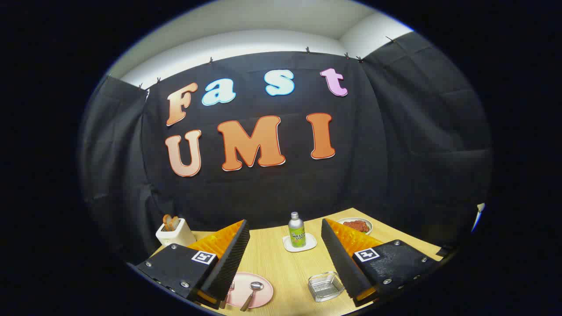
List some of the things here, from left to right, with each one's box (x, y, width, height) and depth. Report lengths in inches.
orange letter: [165, 130, 37, 47]; 26.9 in
orange letter: [166, 83, 32, 43]; 26.0 in
orange letter: [217, 116, 68, 55]; 29.5 in
white square plate: [282, 233, 35, 19]; 20.1 in
green bottle: [288, 212, 18, 36]; 18.4 in
orange letter: [306, 113, 29, 46]; 31.6 in
red food: [343, 220, 27, 13]; 20.1 in

